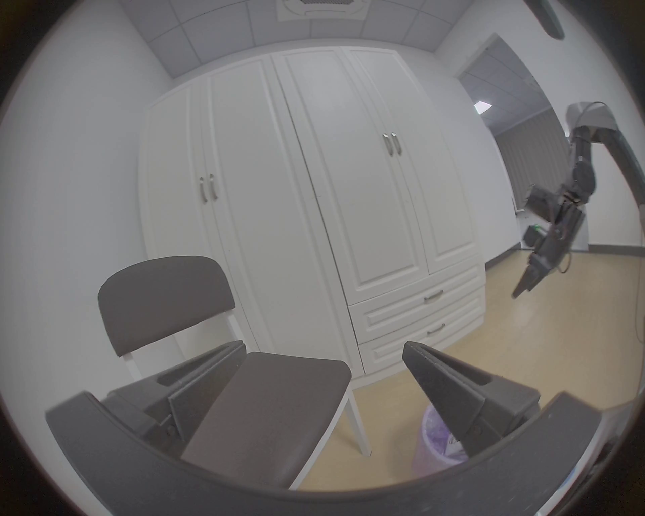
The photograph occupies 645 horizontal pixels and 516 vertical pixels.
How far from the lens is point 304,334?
2.187 ft

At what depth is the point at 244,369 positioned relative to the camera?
419mm

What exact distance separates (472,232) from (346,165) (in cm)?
72.9

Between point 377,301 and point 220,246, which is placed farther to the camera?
point 377,301

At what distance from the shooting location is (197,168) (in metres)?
0.579

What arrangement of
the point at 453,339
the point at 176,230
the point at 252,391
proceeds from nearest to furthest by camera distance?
the point at 252,391, the point at 176,230, the point at 453,339

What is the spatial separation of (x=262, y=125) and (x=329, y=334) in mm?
911

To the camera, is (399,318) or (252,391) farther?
(399,318)

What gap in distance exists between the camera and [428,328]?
0.725m

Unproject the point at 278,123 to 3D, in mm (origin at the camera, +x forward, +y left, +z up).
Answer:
(602, 179, 561)

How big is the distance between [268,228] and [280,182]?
0.605 ft

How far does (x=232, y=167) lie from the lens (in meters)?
0.597

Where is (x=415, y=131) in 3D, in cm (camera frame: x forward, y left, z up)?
(66.2, -44.7, 61.1)

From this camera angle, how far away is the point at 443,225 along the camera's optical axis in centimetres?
70.4

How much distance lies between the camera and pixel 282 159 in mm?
616

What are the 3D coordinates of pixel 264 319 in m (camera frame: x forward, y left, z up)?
(0.648, 0.227, -0.240)

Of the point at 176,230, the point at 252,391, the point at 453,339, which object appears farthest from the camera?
the point at 453,339

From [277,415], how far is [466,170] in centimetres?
126.3

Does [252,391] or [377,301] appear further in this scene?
[377,301]

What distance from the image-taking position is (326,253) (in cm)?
65.6

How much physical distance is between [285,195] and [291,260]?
0.245 metres

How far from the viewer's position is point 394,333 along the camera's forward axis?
0.706m

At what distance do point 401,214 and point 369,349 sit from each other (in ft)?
1.968
